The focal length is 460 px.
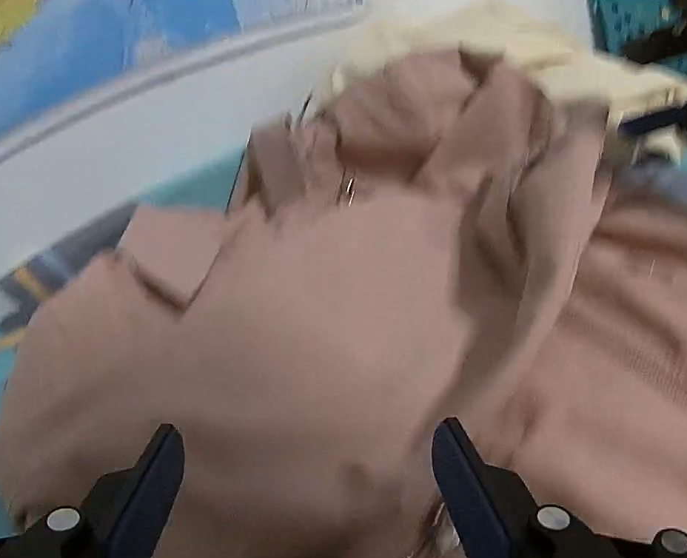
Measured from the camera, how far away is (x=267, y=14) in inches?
15.47

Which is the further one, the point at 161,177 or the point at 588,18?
the point at 588,18

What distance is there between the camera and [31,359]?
202 mm

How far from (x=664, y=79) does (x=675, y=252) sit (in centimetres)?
25.7

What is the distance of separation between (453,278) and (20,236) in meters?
0.353

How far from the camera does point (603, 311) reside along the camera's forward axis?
0.675 feet

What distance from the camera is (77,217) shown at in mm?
354

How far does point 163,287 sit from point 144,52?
23.3cm

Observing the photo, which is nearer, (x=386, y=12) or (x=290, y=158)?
(x=290, y=158)

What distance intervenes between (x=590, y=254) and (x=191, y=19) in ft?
1.228

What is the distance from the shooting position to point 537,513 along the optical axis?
0.072 m

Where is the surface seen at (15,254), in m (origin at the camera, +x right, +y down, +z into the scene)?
(-0.287, -0.026, 0.327)

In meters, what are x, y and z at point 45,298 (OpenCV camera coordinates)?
(-0.259, 0.014, 0.338)

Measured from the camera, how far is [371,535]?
13.7 cm

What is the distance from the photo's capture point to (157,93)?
0.361 m

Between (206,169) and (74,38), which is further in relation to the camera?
(206,169)

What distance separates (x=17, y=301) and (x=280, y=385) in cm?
30.0

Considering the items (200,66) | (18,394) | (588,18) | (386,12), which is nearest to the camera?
(18,394)

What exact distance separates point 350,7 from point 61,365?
44.6cm

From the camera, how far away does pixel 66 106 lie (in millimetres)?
316

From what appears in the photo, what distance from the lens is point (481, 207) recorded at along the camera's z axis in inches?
10.45

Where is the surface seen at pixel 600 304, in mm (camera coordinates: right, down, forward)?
(133, 11, 210)

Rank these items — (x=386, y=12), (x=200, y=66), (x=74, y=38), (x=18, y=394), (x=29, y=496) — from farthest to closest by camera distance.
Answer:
1. (x=386, y=12)
2. (x=200, y=66)
3. (x=74, y=38)
4. (x=18, y=394)
5. (x=29, y=496)
